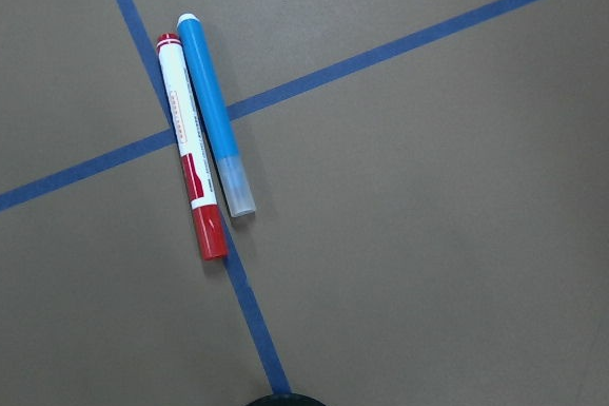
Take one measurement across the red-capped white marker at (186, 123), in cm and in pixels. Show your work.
Real size ≈ 14.2 cm
Endpoints: (167, 34), (215, 258)
Size in the image = √((215 - 167)² + (258 - 34)²) = 229 px
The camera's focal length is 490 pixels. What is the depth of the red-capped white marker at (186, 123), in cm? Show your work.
Depth = focal length · real size / size in the image = 490 · 14.2 / 229 = 30.4 cm
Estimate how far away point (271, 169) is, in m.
0.302
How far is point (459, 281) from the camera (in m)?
0.289
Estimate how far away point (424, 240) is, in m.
0.294
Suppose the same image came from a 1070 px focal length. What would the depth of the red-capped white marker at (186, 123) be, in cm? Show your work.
Depth = focal length · real size / size in the image = 1070 · 14.2 / 229 = 66.3 cm
